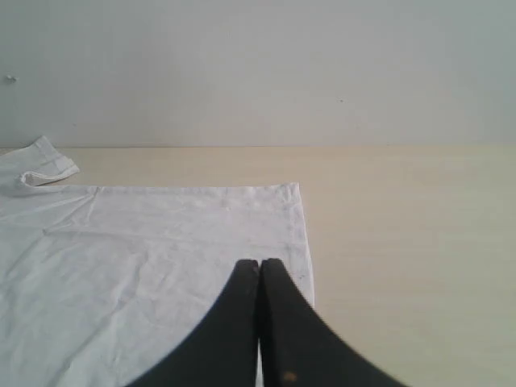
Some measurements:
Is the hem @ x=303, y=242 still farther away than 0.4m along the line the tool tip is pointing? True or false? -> False
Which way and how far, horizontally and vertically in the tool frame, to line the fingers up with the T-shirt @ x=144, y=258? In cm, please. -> Move the gripper 11.9cm left and 15.7cm down.
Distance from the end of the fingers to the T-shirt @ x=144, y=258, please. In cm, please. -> 33.7cm, roughly.
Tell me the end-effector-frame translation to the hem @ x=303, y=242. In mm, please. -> It's 54mm right, 149mm down and 292mm forward in the gripper's frame.
